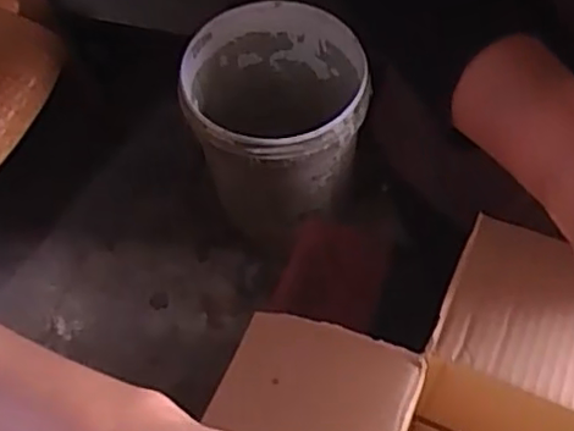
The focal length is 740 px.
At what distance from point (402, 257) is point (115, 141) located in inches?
32.93

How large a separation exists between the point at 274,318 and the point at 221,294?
3.024ft

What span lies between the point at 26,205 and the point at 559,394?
1.193m

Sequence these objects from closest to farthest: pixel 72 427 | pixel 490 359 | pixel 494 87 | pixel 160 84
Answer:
pixel 72 427 → pixel 494 87 → pixel 490 359 → pixel 160 84

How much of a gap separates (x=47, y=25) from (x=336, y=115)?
57.0 centimetres

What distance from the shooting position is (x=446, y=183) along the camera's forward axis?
66.4 centimetres

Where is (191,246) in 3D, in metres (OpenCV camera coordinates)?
(-0.182, 0.058, 1.413)

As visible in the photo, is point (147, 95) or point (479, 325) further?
point (147, 95)

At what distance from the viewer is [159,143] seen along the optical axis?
1.363 metres

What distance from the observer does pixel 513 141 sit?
34.0 centimetres

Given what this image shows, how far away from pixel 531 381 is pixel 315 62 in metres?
0.972

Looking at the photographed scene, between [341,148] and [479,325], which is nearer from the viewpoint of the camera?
[479,325]

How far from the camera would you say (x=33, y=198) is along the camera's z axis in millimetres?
1425

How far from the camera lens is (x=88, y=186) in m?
1.410

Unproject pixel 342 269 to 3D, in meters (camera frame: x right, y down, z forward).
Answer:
(0.051, 0.049, 0.675)

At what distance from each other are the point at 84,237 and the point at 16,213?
0.451 feet

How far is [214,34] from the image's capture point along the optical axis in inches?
49.15

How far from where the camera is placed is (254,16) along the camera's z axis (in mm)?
1261

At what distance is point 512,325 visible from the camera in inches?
18.59

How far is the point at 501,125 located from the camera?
0.341 meters

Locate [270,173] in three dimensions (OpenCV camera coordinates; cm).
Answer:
(-2.7, -6.8, 121.1)

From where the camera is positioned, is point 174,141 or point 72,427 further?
point 174,141

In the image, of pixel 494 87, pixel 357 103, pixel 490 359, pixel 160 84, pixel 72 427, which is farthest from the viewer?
pixel 160 84
